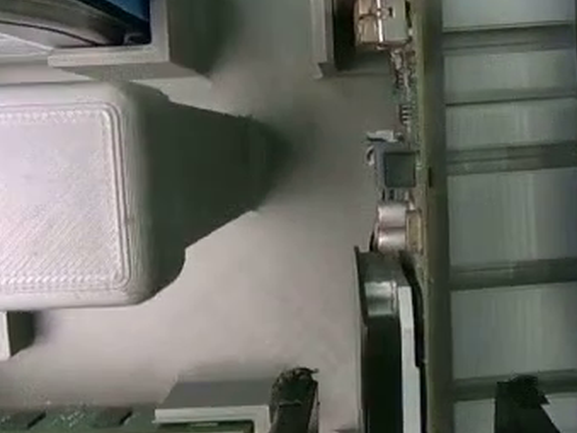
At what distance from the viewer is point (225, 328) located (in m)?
0.233

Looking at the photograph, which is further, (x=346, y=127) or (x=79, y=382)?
(x=79, y=382)

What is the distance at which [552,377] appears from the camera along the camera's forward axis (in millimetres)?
226

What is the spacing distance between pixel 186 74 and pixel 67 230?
132 millimetres

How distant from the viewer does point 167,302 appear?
0.768 ft

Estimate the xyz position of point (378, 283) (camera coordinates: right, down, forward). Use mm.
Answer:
(21, 15, 151)

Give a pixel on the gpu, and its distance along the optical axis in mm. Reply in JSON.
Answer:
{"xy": [392, 430], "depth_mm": 152}

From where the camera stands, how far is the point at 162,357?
0.776 feet

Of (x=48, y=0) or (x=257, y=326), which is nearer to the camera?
(x=48, y=0)

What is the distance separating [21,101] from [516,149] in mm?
171

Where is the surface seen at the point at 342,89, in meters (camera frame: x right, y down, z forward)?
(0.018, -0.042, 0.219)

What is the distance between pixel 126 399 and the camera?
0.786 feet

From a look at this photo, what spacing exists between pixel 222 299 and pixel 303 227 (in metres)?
0.037

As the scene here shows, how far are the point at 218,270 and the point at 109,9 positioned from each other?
0.311 feet

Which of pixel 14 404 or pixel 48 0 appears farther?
pixel 14 404

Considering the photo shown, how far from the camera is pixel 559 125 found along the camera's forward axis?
0.215m

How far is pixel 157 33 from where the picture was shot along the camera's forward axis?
18.4 centimetres

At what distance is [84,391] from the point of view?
24.1 cm
